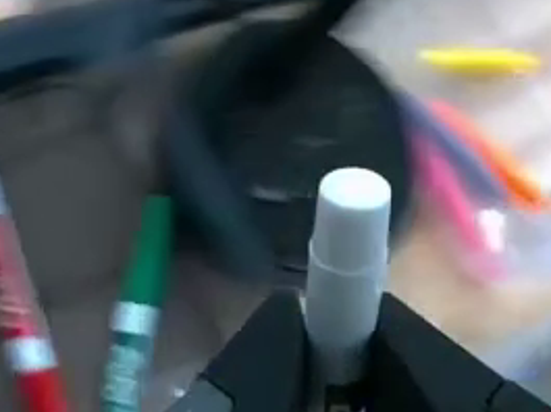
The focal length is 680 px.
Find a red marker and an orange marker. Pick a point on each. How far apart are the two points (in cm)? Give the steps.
Red marker: pixel (21, 323), depth ≈ 24.8 cm
Orange marker: pixel (531, 198), depth ≈ 38.4 cm
Offset in the image plane ≈ 24.3 cm
Depth offset = 38.4 - 24.8 = 13.6 cm
Distance = √(offset in the image plane² + depth offset²) = √(24.3² + 13.6²) = 27.8 cm
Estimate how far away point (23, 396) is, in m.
0.245
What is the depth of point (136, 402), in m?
0.258
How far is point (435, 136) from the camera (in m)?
0.358
